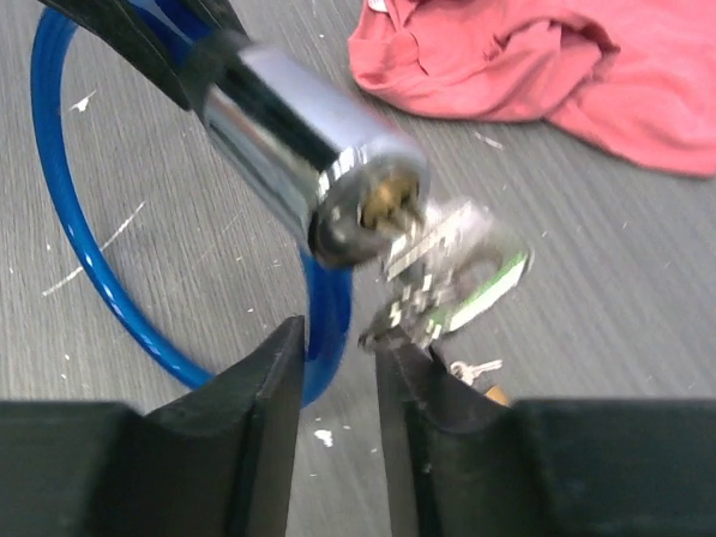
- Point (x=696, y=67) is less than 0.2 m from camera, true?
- No.
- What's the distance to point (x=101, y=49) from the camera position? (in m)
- Approximately 0.349 m.
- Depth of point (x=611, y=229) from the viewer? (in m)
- That's 0.331 m.
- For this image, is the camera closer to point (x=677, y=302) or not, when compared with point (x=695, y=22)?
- Yes.
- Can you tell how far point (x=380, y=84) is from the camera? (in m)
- Looks like 0.332 m.
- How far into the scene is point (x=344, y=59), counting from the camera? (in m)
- That's 0.373 m.
